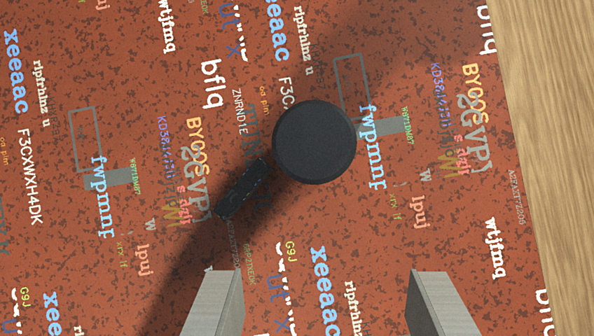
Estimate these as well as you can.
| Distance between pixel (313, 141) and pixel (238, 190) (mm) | 126 |
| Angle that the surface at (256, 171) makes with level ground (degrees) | 0 |
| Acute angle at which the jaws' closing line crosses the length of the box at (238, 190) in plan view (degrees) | 49 |
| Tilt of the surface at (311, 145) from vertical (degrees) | 90 |
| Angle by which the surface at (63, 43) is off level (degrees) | 0 |
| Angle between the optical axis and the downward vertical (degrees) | 4 |
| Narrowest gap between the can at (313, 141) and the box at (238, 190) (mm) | 16 |
